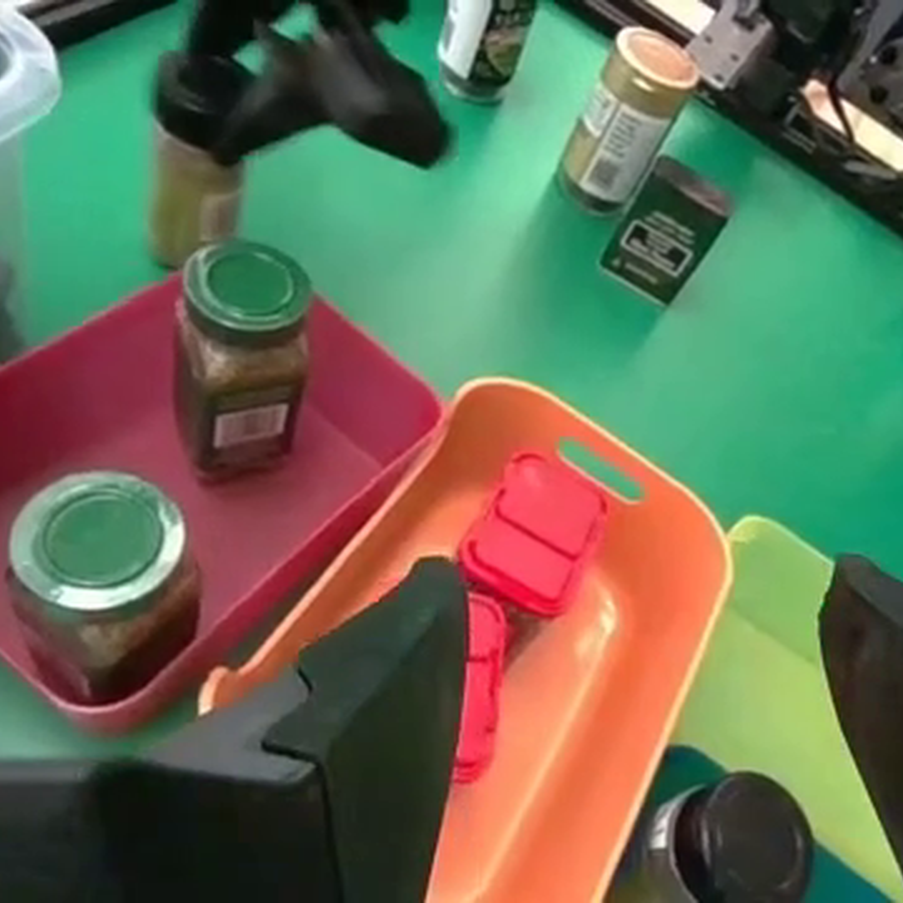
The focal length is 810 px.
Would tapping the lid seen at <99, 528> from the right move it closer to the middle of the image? no
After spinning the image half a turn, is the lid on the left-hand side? no
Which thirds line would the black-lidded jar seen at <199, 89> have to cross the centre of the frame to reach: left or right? right
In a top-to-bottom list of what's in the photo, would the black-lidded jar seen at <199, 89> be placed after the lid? no
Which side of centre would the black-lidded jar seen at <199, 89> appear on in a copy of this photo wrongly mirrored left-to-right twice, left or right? left
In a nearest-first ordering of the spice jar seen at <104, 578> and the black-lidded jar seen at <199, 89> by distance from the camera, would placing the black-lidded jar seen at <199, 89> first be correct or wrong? wrong
